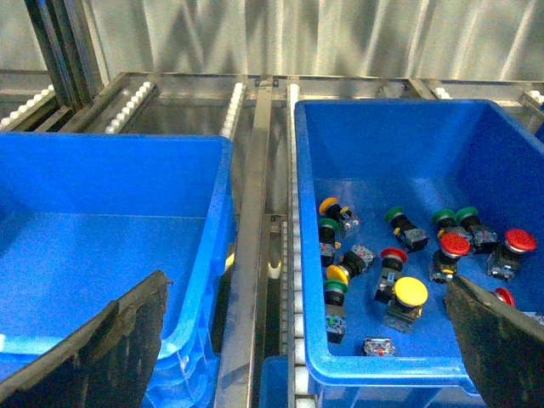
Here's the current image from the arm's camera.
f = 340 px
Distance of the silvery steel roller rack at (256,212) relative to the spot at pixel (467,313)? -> 473 millimeters
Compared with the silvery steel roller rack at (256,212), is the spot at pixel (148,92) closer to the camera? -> no
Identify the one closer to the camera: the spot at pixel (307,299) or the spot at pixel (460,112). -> the spot at pixel (307,299)
